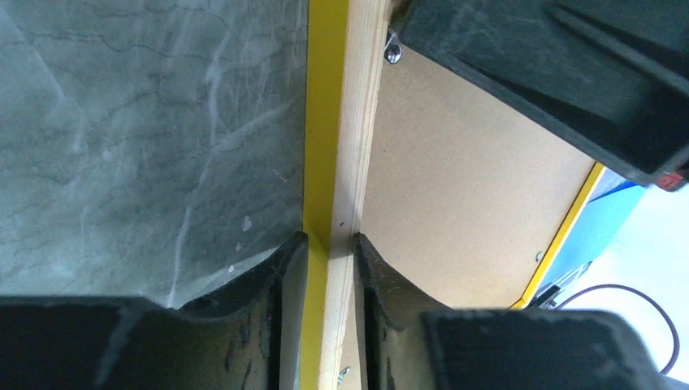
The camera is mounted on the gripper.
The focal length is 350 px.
Farther one, point (x=53, y=209) or point (x=215, y=207)?

Point (x=215, y=207)

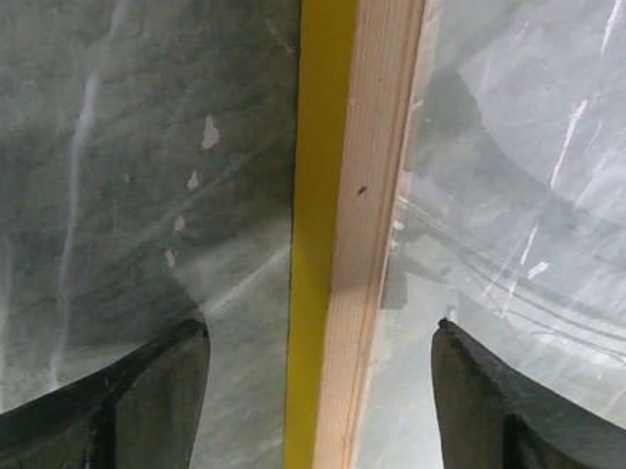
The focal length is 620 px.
Farther one, point (x=498, y=24) or point (x=305, y=438)?

Point (x=305, y=438)

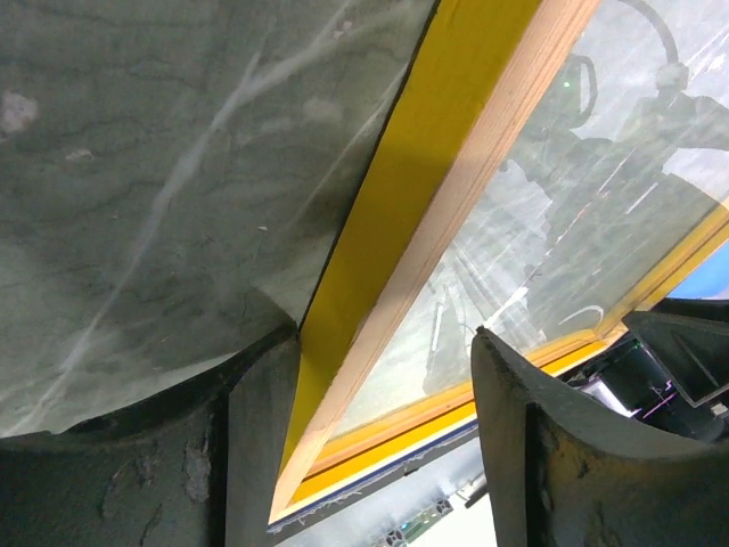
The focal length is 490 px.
Farther one, point (x=255, y=178) or point (x=480, y=378)?

Point (x=480, y=378)

